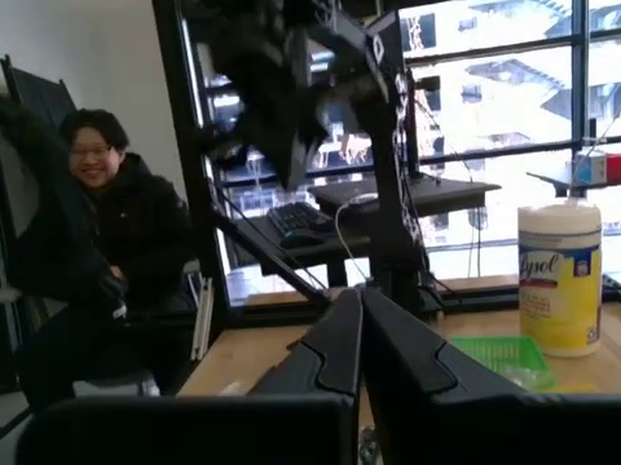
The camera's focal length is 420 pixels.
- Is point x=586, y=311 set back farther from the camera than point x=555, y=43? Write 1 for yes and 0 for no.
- 0
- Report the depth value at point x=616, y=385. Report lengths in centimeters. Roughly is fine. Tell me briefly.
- I'd estimate 50 centimeters.
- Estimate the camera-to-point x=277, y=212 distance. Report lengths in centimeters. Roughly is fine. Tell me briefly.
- Estimated at 144 centimeters.
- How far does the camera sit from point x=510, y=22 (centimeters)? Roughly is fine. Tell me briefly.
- Close to 303 centimeters.
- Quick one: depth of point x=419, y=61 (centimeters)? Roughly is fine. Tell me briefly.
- 320 centimeters.
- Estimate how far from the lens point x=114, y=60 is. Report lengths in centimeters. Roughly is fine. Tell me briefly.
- Looks like 305 centimeters.
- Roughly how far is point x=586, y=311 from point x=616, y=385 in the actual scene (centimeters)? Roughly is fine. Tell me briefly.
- Just about 10 centimeters.
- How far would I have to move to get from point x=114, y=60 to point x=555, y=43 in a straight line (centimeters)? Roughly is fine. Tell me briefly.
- Just about 322 centimeters.
